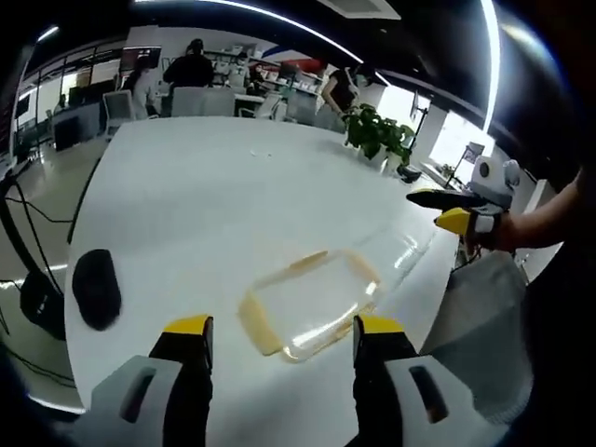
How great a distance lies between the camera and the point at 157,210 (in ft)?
0.888

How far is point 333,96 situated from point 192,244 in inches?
72.83

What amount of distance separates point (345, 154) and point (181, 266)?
911 mm

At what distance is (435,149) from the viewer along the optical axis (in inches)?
170.04

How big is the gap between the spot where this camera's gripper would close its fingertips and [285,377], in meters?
0.102

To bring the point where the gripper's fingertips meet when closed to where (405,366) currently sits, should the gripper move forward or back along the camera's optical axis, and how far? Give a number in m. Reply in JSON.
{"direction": "back", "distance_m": 0.074}

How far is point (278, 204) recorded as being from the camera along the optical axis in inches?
15.08

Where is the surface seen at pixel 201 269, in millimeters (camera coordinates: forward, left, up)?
(222, 112, -54)

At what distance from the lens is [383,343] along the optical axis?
0.072m

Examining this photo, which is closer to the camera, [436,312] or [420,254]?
[436,312]

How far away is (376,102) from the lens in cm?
513.3

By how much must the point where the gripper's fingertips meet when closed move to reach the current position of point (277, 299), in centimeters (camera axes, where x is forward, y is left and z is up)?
(9.8, 1.5, -3.7)

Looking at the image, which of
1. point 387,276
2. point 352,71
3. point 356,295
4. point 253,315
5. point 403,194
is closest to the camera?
point 253,315

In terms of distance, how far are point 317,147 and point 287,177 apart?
1.438 feet

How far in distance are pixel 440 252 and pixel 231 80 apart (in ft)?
16.008

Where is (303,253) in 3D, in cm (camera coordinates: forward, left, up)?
(29.6, -1.6, -4.3)

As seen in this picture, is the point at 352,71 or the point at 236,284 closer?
the point at 236,284

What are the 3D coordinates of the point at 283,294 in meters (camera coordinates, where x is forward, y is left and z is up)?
(0.231, 0.011, -0.084)

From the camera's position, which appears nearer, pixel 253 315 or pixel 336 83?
pixel 253 315

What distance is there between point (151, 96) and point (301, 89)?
3.789 meters

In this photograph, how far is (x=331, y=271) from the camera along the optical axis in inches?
11.12

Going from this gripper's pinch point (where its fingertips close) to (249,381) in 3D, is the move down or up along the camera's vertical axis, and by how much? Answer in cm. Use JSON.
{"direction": "down", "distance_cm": 9.5}

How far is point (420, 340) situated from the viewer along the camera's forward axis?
0.213 meters

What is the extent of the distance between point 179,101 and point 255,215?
1.221 m

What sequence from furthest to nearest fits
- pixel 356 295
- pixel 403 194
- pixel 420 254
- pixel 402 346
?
pixel 403 194, pixel 420 254, pixel 356 295, pixel 402 346

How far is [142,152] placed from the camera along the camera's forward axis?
1.353ft

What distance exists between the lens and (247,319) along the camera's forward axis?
0.191 m
